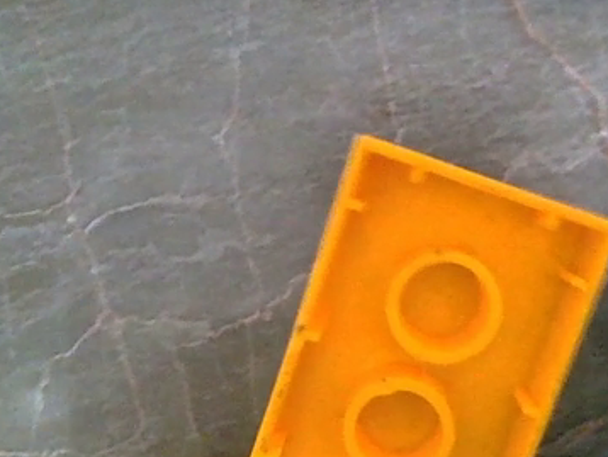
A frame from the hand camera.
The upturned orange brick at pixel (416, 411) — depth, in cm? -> ~8.0 cm
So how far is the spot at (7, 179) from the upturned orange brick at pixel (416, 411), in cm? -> ~6.4 cm
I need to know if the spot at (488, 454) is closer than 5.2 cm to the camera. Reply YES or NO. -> NO
